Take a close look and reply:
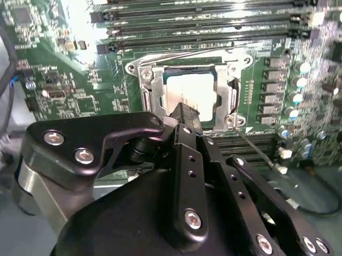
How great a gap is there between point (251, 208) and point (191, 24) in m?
0.133

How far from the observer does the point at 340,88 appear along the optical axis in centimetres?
18.5

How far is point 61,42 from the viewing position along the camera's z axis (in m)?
0.163

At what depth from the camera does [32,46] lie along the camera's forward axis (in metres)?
0.165

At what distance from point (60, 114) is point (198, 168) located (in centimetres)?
15.7

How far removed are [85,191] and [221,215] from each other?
50mm

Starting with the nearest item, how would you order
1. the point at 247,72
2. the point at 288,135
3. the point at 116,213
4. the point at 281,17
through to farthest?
the point at 116,213
the point at 281,17
the point at 247,72
the point at 288,135

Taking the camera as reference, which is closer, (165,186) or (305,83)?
(165,186)

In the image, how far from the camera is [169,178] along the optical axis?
8.3 centimetres

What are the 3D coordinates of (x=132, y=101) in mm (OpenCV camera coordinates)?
(-34, -23, 188)

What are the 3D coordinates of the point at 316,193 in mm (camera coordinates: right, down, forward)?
(138, 63, 198)

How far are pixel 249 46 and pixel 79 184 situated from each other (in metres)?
0.158

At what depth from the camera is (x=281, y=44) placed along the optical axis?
166mm

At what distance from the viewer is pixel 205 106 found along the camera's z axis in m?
0.183

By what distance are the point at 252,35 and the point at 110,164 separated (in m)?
0.142

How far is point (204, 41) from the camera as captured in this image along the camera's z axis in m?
0.163

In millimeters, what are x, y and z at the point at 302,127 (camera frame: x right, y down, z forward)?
(129, 0, 204)

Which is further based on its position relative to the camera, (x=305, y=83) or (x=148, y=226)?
(x=305, y=83)

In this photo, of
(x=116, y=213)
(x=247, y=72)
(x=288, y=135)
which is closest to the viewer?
(x=116, y=213)

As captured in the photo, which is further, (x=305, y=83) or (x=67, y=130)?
(x=305, y=83)

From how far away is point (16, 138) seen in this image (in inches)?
8.84

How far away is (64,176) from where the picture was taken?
64 millimetres

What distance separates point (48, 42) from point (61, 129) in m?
0.125
